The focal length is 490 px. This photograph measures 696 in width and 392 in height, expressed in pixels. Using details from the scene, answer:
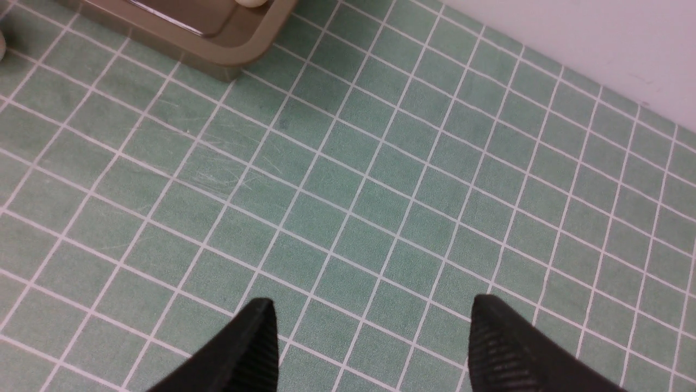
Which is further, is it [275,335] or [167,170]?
[167,170]

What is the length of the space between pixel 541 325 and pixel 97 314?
14.35 inches

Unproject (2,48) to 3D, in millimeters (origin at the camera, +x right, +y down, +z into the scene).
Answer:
(-283, -125, 391)

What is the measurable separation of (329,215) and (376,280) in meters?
0.07

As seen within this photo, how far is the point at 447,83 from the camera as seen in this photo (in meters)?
0.49

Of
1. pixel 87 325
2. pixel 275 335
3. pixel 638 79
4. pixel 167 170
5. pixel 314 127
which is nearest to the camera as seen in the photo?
pixel 275 335

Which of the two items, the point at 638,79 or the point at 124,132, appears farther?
the point at 638,79

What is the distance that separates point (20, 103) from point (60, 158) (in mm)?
57

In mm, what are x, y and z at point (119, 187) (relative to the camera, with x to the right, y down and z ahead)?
(-191, -14, 396)

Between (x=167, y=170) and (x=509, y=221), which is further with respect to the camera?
(x=509, y=221)

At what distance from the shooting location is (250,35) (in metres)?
0.45

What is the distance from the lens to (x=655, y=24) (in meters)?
0.45

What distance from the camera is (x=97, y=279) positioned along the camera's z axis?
0.37 meters

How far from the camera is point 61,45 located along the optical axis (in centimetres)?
41.8

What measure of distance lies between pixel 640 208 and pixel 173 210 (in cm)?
44.5

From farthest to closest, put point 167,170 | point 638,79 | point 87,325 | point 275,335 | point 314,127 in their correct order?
point 638,79
point 314,127
point 167,170
point 87,325
point 275,335

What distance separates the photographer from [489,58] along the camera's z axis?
20.11 inches

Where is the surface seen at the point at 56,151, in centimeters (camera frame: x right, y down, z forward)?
(-24.0, -4.3, 39.3)

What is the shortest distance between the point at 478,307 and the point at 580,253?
0.41 m

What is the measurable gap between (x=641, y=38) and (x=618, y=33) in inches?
0.83

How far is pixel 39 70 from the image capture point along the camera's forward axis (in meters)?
0.41

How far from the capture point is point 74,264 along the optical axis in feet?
1.23

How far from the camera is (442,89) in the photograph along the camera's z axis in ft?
1.60
